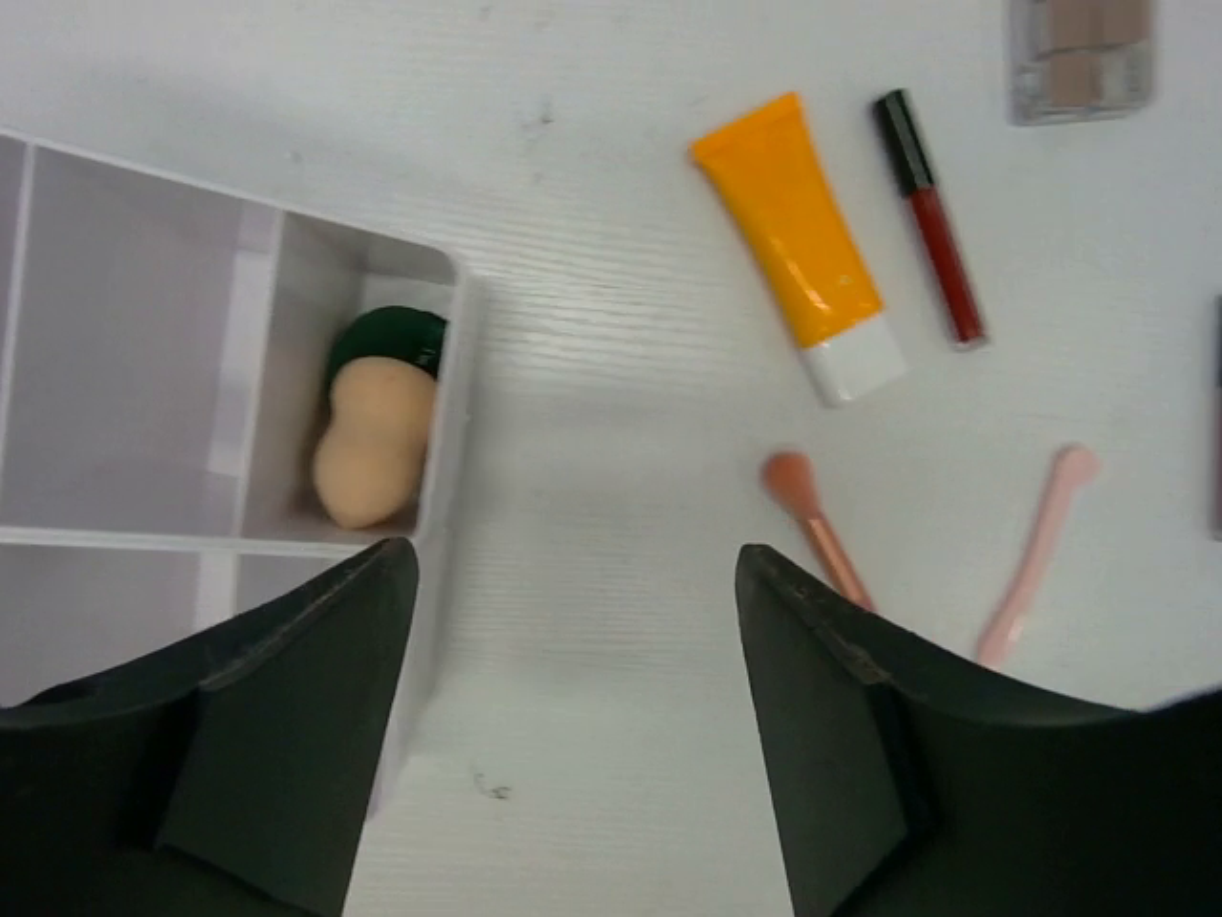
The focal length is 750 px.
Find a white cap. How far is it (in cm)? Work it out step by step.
Position in the image: (854, 362)
Edges: (816, 381), (895, 342)
Apparent size = sqrt((895 - 816)**2 + (381 - 342)**2) = 88 px
Real size ~ 3.3 cm
Distance from the camera = focal length * real size / apparent size = 750 * 3.3 / 88 = 28.1 cm
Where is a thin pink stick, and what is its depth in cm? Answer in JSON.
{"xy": [1075, 467], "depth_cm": 30.9}
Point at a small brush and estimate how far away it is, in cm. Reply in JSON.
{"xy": [787, 472], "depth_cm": 29.9}
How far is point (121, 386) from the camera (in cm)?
22.2
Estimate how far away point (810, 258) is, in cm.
27.8
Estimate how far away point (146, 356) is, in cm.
23.3
